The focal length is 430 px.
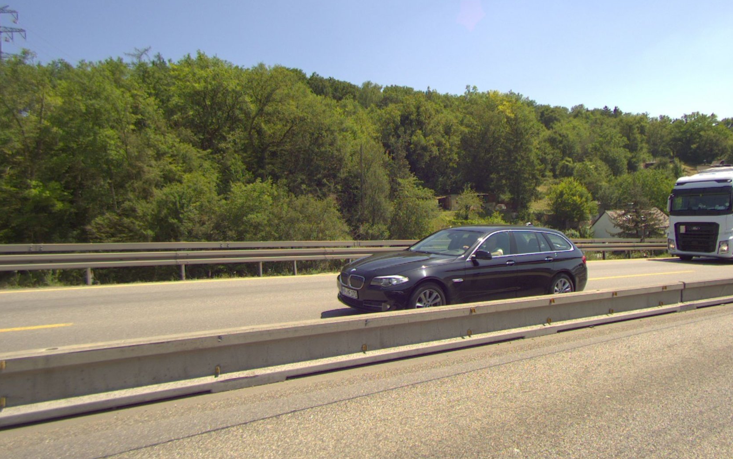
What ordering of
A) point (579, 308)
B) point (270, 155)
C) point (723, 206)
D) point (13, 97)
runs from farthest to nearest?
point (270, 155) > point (13, 97) > point (723, 206) > point (579, 308)

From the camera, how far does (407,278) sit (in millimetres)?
7146

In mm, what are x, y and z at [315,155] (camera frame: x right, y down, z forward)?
(-6915, -9561, 58525)

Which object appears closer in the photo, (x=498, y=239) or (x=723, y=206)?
(x=498, y=239)

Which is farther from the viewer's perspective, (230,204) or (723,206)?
(230,204)

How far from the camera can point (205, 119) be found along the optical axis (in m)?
60.1

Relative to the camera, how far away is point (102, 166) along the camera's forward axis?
4703cm

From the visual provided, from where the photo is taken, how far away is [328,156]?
190 ft

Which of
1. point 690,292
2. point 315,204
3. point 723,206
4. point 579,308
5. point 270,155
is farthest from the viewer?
point 270,155

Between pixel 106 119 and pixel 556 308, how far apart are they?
4964cm

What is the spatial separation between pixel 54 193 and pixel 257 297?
50.7m

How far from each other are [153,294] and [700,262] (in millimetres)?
18728

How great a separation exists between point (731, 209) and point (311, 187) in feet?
152

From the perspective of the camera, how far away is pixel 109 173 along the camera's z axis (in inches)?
1925

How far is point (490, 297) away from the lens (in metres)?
5.60

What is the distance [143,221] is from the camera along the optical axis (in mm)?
42487

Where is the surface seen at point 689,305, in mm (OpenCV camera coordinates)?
(6037, 1362, 8004)

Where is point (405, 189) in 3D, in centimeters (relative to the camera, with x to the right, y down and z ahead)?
(490, -482, 5451)

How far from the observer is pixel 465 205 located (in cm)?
7643

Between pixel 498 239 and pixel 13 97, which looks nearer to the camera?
pixel 498 239

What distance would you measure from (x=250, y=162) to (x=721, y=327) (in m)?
61.0

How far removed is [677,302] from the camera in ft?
26.0

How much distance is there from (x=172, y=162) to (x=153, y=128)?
453cm
